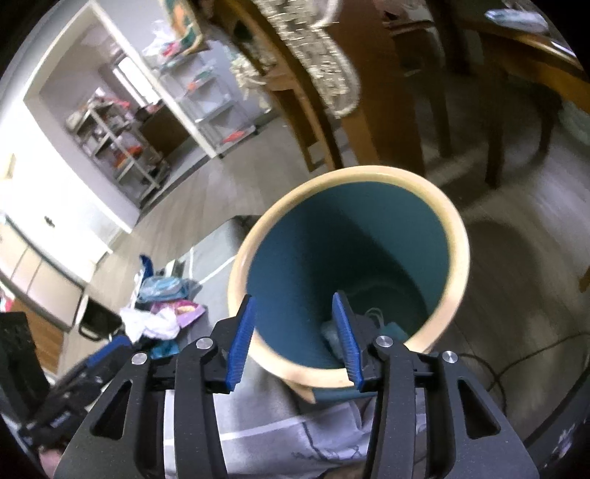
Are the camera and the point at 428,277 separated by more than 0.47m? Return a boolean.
False
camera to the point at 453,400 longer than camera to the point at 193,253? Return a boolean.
False
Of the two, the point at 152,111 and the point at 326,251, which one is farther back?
The point at 152,111
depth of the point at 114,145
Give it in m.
1.790m
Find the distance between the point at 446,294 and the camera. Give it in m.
0.143m
